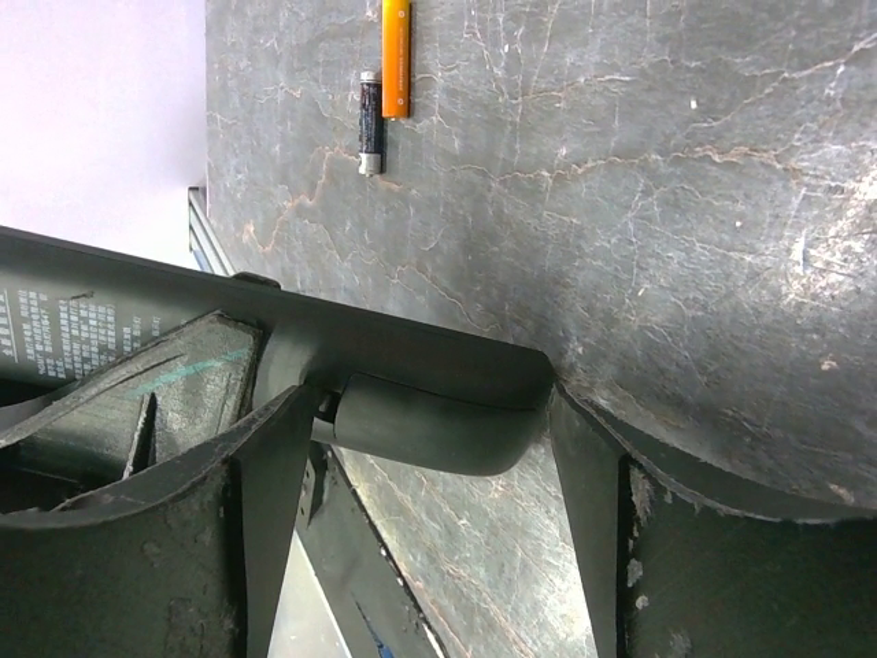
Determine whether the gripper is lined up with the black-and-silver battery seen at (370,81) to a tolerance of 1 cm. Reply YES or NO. NO
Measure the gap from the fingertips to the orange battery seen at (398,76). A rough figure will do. 13 cm
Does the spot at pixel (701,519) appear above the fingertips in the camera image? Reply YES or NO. NO
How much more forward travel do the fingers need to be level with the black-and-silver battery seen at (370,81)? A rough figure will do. 14 cm
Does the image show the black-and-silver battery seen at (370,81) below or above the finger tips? above
